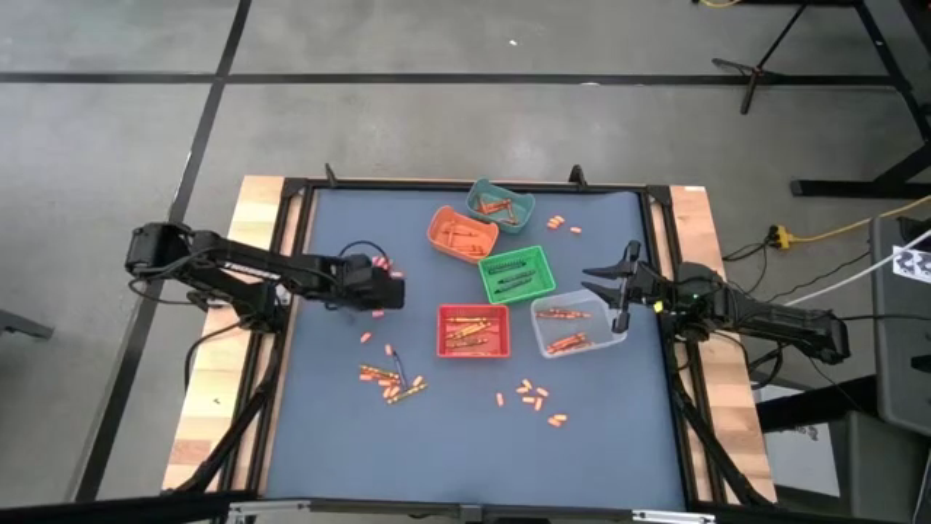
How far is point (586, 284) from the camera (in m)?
0.913
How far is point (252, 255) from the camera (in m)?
0.749
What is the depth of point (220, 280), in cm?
82.6
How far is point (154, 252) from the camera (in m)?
0.693
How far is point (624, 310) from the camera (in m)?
0.864
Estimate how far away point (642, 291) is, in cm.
82.5
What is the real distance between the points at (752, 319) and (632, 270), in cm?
23.4
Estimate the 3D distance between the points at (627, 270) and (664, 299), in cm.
8.5
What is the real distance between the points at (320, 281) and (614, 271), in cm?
55.3
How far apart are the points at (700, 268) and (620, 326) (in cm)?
17.2
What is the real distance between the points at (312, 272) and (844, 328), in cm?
100.5
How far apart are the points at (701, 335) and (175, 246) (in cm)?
96.8
